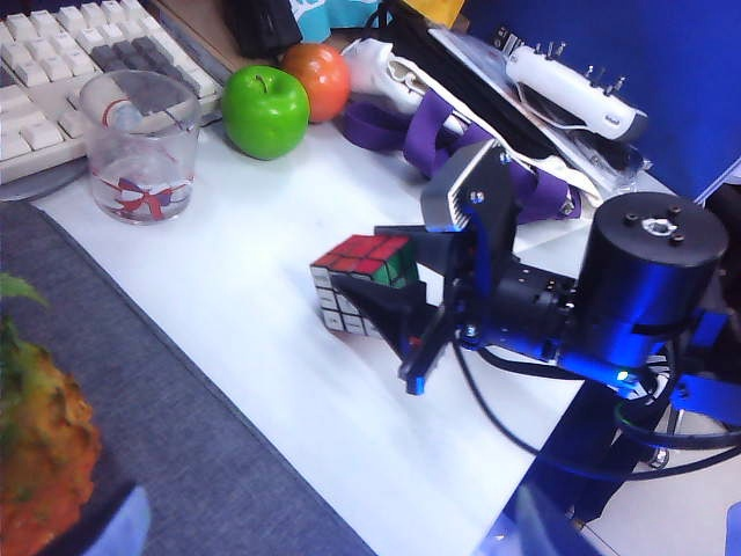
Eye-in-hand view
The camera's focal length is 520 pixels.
Wiping the photo from its right edge toward its left edge, which gets reached sooner, the cube seen at (x=382, y=260) or the green apple?
The cube.
If the green apple is tapped gently on its left side as the camera sees it, so it shifts a bit, are the cube seen at (x=382, y=260) and the green apple further apart or closer together afterwards?
Closer together.
Sweeping upward from the bottom border of the picture, would the cube seen at (x=382, y=260) be reached before the green apple?
Yes.
